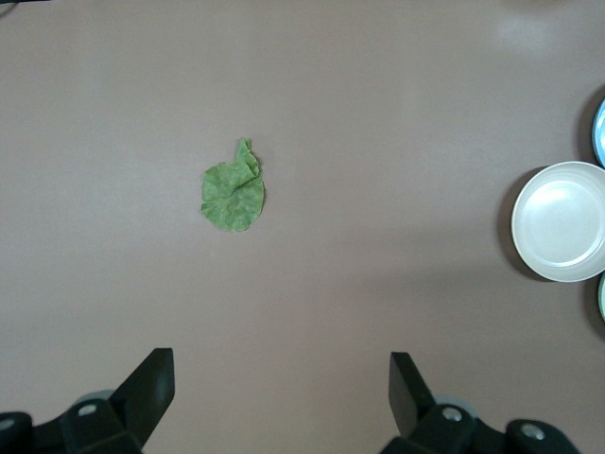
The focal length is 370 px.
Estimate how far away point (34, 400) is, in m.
0.621
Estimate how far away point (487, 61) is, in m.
0.598
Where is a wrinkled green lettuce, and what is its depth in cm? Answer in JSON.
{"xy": [233, 189], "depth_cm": 59.2}
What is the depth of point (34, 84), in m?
0.586
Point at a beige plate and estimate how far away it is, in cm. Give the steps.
Location: (560, 222)
Edge pixels: (557, 164), (557, 281)
Apparent size = 281 - 164 = 117 px
Real size ≈ 19.3 cm
Distance from the camera = focal length * real size / apparent size = 370 * 19.3 / 117 = 61.0 cm
